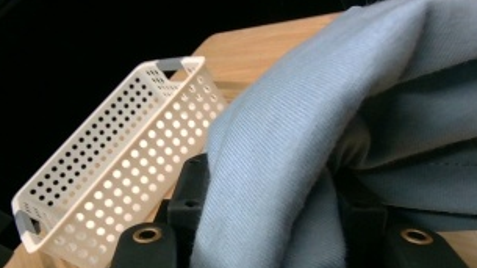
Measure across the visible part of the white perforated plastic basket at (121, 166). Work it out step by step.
True size ≈ 26.9 cm
Opposite edges: (42, 251), (207, 73)
Size in the image = √((207 - 42)² + (251 - 73)²) = 243 px
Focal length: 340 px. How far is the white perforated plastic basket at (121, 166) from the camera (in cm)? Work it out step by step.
Distance = focal length · true size / size in the image = 340 · 26.9 / 243 = 37.6 cm
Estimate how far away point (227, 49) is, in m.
0.617
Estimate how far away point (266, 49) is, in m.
0.530
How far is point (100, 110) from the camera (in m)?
0.550
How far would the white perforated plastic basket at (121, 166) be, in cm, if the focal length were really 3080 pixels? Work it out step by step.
Distance = focal length · true size / size in the image = 3080 · 26.9 / 243 = 341.0 cm
